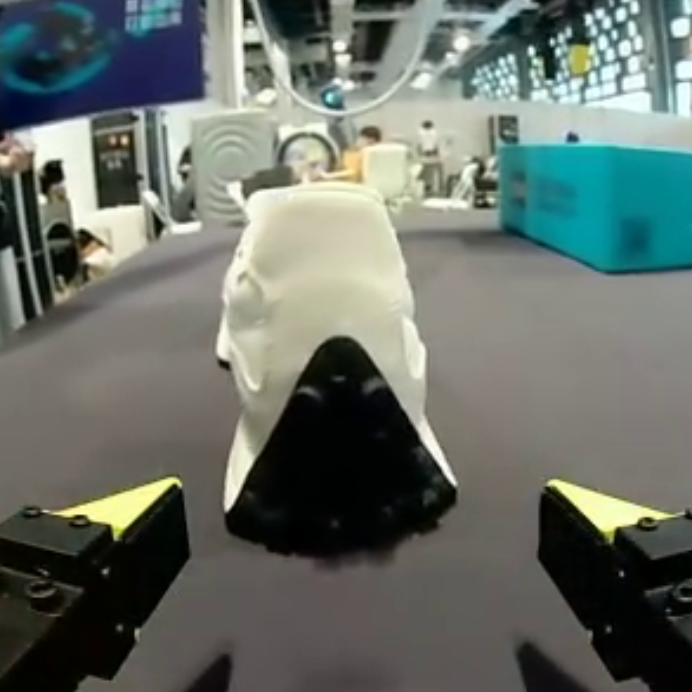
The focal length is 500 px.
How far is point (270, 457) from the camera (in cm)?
15.7
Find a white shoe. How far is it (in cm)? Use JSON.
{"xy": [320, 343], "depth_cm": 14.7}
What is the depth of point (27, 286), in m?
1.891
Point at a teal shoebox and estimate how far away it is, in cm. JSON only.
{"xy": [612, 206], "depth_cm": 47.8}
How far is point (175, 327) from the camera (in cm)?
41.5
